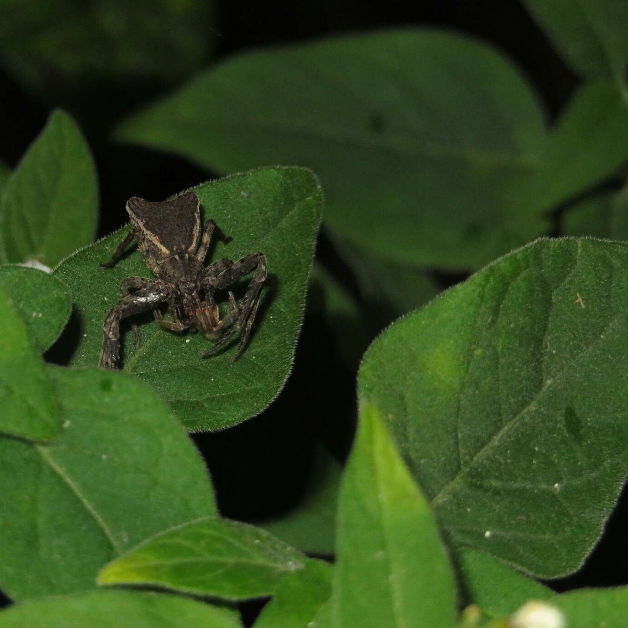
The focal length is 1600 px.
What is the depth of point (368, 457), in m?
0.098
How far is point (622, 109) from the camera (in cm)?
19.9
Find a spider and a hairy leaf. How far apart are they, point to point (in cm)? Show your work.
Spider: at (182, 278), depth: about 14.2 cm
Hairy leaf: at (177, 358), depth: about 12.9 cm
Difference in the image plane: about 0.7 cm
Depth difference = 14.2 - 12.9 = 1.3 cm
Total distance = sqrt(difference in the image plane^2 + depth difference^2) = sqrt(0.7^2 + 1.3^2) = 1.5 cm
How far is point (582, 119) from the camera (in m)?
0.198
